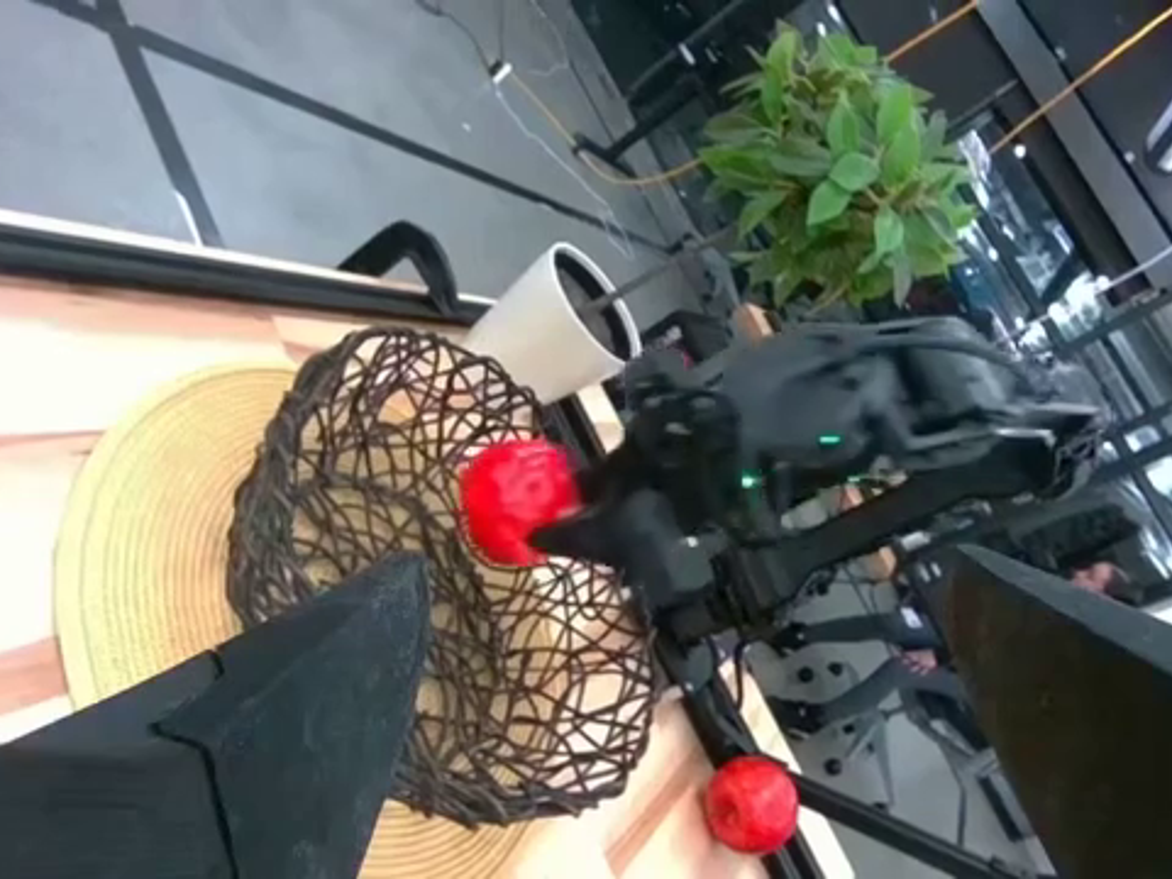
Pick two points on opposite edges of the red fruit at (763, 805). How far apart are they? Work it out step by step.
True span: about 8.0 cm
Opposite edges: (706, 805), (797, 805)
Span in the image = 797 - 706 = 91 px
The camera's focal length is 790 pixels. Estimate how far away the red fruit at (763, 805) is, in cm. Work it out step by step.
Depth = focal length * true span / span in the image = 790 * 8.0 / 91 = 69.5 cm
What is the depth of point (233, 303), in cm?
55.1
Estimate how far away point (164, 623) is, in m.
0.400
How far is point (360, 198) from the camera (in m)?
2.536
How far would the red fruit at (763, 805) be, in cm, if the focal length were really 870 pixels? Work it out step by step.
Depth = focal length * true span / span in the image = 870 * 8.0 / 91 = 76.5 cm
